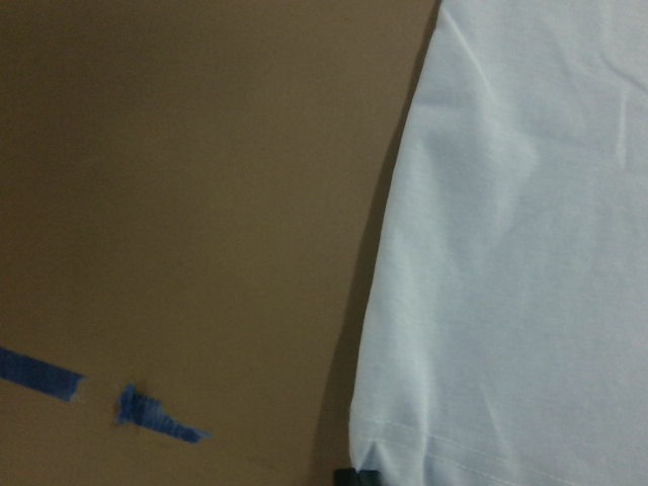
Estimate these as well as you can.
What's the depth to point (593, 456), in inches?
6.8 in.
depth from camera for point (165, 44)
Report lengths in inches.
7.0 in.
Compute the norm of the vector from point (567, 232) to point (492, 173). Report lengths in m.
0.036 m.
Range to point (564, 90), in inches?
7.3 in.
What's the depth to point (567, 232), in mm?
180 mm.
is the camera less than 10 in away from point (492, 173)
Yes.
